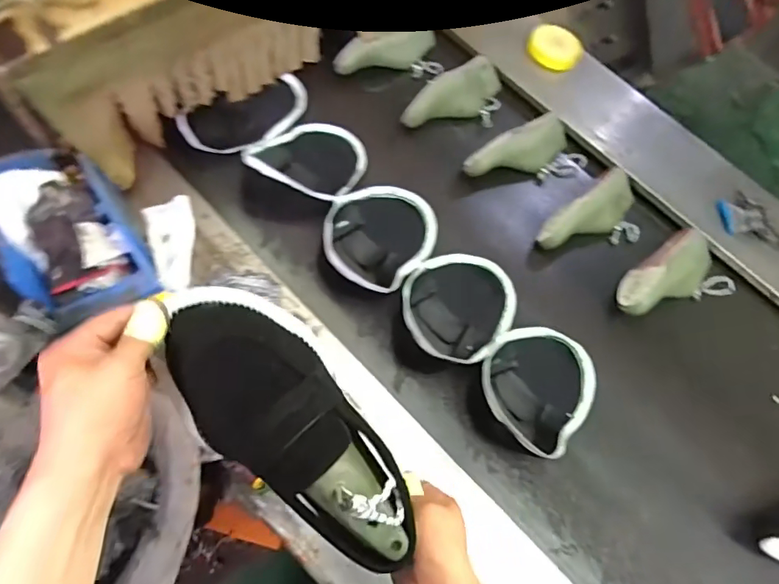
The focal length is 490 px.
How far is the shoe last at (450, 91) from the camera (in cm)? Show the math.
Endpoints: (401, 123), (498, 74)
Physical span: about 21.4 cm
Span in pixels = sqrt((498 - 401)^2 + (123 - 74)^2) = 109 px
Depth = focal length * physical span / span in pixels = 490 * 21.4 / 109 = 96.2 cm
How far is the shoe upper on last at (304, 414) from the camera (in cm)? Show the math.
Endpoints: (193, 287), (382, 573)
Physical span: about 26.3 cm
Span in pixels = sqrt((382 - 193)^2 + (573 - 287)^2) = 343 px
Depth = focal length * physical span / span in pixels = 490 * 26.3 / 343 = 37.6 cm
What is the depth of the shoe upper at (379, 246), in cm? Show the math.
Endpoints: (322, 239), (437, 239)
Physical span: about 19.7 cm
Span in pixels = 437 - 322 = 115 px
Depth = focal length * physical span / span in pixels = 490 * 19.7 / 115 = 83.9 cm
